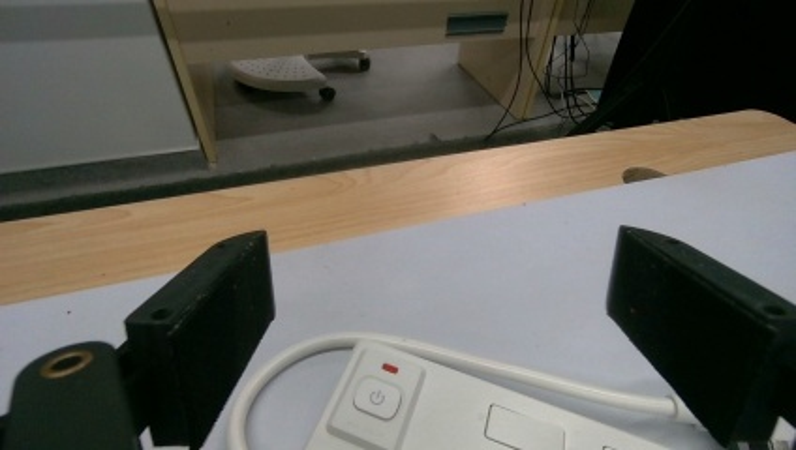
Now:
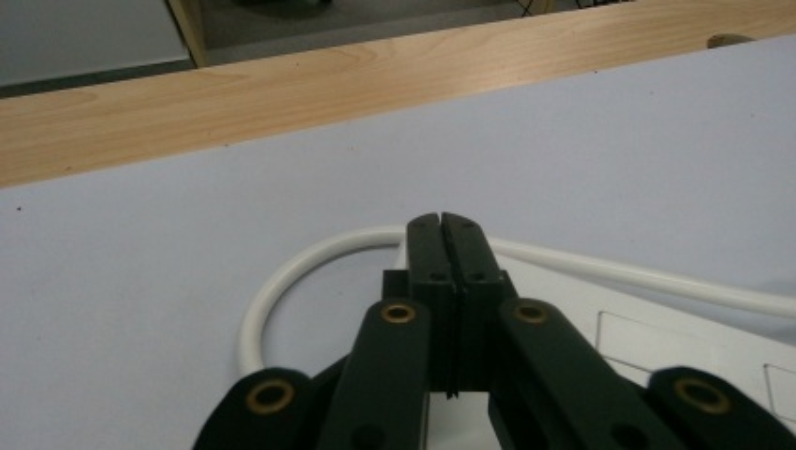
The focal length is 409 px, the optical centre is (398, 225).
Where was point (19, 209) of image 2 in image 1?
[69, 312]
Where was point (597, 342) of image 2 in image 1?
[485, 427]
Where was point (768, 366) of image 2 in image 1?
[606, 447]
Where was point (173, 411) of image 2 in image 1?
out of view
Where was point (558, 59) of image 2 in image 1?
[502, 186]
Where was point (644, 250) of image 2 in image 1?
[546, 354]
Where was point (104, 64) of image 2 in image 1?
[122, 152]
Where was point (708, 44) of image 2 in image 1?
[624, 176]
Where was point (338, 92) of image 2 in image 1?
[323, 213]
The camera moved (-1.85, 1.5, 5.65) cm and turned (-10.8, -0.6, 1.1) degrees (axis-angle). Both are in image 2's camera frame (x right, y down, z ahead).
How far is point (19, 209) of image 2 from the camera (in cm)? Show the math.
In image 1: (69, 312)
Lens distortion: small
Corrected for the turn = (69, 312) rotated by (10.8, 0.6, -1.1) degrees = (84, 239)
Disparity in x = 84 − 19 = 65 px
Pixels from centre = 84 − 398 = -314 px
Depth = (focal length × move right − pixels from centre × move ahead) / disparity = (409 × (-1.85) − (-314) × 5.65) / 65 = (-756.65 − (-1774.1)) / 65 = 1017.45 / 65 = 15.7 cm
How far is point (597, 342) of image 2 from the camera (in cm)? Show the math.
In image 1: (485, 427)
Lens distortion: small
Corrected for the turn = (485, 427) rotated by (10.8, 0.6, -1.1) degrees = (486, 337)
Disparity in x = 486 − 597 = -111 px
Pixels from centre = 486 − 398 = 88 px
Depth = (focal length × move right − pixels from centre × move ahead) / disparity = (409 × (-1.85) − 88 × 5.65) / (-111) = (-756.65 − 497.2) / (-111) = -1253.85 / (-111) = 11.3 cm
